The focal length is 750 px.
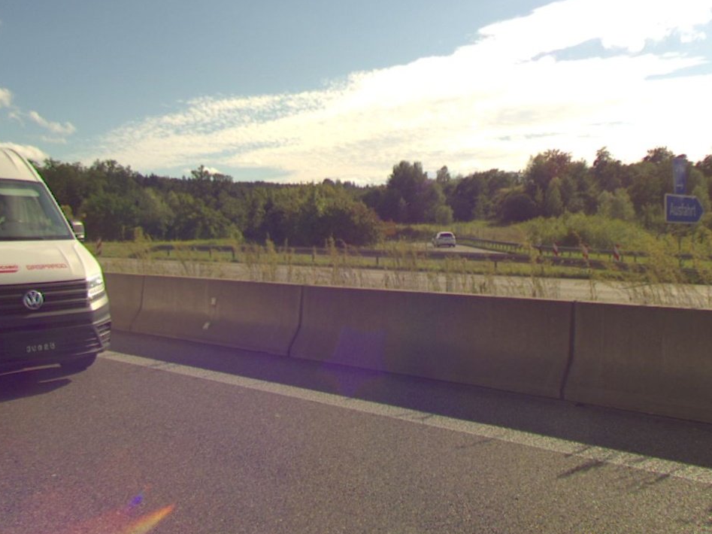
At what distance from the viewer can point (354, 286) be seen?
8.39m

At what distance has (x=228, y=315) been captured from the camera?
9.89 meters

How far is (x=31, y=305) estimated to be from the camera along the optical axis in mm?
8139

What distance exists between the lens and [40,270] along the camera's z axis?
8627 mm

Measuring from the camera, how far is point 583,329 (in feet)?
21.5

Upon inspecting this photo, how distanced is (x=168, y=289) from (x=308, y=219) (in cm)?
4183

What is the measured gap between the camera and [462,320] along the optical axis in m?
7.38

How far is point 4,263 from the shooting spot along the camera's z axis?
8268 mm

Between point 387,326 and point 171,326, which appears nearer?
point 387,326

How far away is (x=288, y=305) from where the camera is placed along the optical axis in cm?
911

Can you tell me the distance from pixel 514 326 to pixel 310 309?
9.10ft

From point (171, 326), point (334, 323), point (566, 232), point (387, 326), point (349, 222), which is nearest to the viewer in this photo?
point (387, 326)

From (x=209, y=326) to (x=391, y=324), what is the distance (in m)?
3.06

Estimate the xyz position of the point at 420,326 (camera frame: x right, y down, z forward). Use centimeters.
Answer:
(67, 59, 774)

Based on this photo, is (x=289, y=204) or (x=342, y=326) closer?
(x=342, y=326)

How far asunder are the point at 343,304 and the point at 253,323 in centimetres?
149

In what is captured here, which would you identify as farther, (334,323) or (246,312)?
(246,312)

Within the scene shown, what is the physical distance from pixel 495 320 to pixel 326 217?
4580 cm

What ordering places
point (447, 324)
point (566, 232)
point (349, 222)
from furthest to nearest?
point (566, 232) → point (349, 222) → point (447, 324)

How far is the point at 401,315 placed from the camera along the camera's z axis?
25.9 ft

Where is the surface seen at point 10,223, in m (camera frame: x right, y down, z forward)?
(-4.22, -0.53, 9.31)

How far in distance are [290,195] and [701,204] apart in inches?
1939

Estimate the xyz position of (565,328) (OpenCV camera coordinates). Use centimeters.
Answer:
(186, 52, 665)
